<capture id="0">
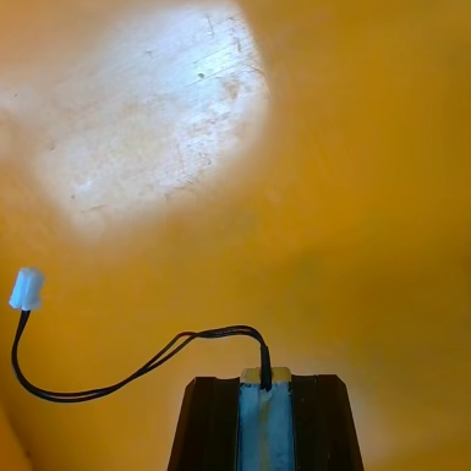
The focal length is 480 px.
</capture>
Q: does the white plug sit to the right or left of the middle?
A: Left
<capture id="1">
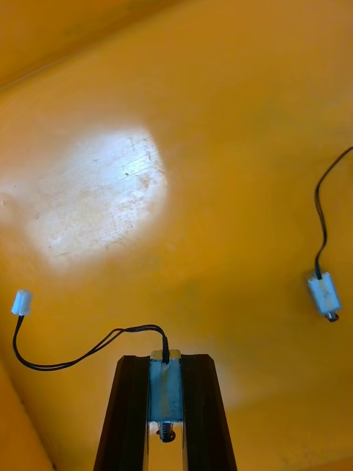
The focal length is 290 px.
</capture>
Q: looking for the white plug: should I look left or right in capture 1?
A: Left
